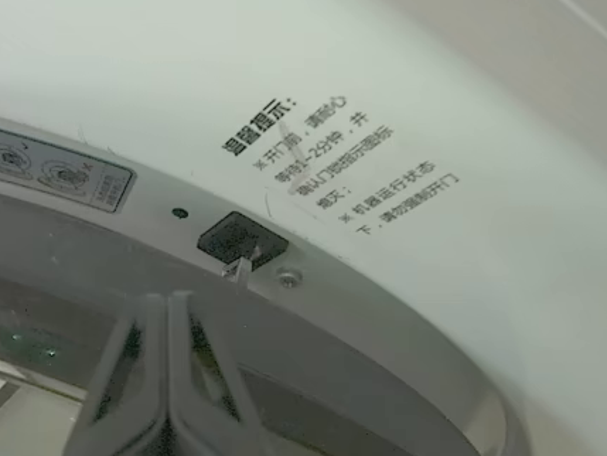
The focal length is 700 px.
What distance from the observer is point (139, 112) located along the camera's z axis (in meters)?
0.136

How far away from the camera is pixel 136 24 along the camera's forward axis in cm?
11.8

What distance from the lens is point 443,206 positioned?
147mm

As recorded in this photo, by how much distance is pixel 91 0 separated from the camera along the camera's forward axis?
0.115 m

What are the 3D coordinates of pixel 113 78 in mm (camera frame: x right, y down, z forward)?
(-37, -29, 130)

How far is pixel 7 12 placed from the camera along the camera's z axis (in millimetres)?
118

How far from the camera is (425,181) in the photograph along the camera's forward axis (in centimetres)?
14.4

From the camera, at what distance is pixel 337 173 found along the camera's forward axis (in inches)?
5.70

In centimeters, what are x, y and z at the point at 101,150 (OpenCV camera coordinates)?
(-4.2, -1.6, 13.9)

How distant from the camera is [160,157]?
0.143m

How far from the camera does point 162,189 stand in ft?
0.477
